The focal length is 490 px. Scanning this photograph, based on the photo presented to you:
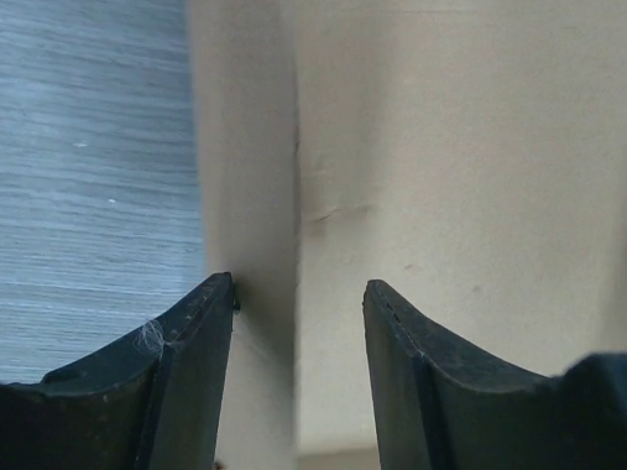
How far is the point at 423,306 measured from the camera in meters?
0.20

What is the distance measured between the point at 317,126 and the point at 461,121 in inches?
2.08

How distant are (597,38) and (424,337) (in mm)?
137

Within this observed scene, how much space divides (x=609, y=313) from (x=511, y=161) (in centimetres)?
9.7

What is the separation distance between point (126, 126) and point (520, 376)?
13.7 centimetres

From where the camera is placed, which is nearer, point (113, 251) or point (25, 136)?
point (25, 136)

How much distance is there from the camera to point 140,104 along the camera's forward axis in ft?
0.51

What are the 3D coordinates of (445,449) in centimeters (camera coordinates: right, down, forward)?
(1.8, 2.9, 6.7)

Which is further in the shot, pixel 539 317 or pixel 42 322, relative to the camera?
pixel 539 317

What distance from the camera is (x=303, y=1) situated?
14.4cm

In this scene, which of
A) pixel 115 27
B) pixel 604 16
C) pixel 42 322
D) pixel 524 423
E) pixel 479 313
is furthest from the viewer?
pixel 479 313

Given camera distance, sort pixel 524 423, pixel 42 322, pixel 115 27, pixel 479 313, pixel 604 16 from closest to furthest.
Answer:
1. pixel 524 423
2. pixel 115 27
3. pixel 604 16
4. pixel 42 322
5. pixel 479 313

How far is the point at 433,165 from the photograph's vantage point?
17.7cm

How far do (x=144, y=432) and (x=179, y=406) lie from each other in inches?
0.73

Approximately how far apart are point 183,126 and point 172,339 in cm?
9.0

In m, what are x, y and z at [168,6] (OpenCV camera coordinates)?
(-0.043, -0.068, 0.142)

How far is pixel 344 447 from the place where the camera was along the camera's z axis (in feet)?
0.76

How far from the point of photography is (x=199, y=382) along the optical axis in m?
0.10

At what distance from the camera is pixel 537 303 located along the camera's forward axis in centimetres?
21.5

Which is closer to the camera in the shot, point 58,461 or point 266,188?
point 58,461

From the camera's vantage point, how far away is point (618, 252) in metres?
0.21

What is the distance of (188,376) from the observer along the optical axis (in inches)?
3.69

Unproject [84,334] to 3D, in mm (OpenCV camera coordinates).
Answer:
(-93, 41, 195)
